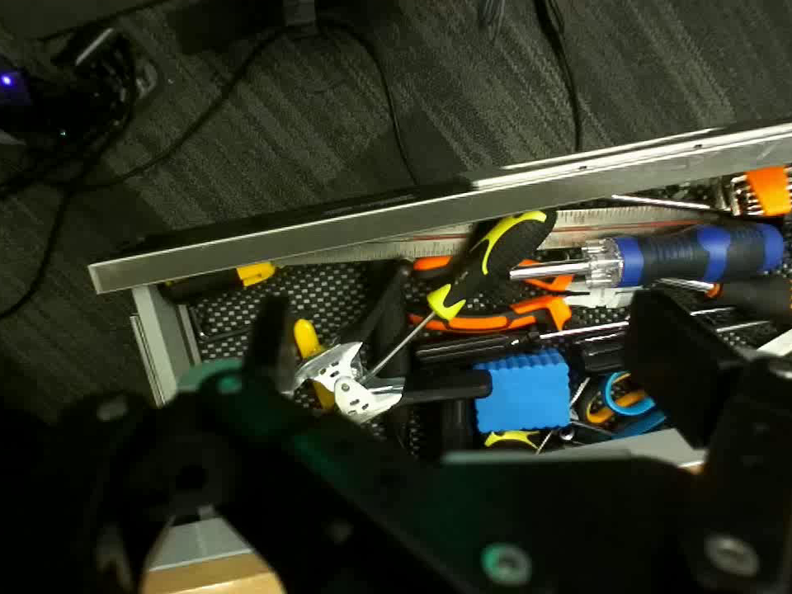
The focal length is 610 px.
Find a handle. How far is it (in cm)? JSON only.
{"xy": [713, 252], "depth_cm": 43.5}
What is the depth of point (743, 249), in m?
0.434
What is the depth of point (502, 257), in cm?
41.3
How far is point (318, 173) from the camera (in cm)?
112.2
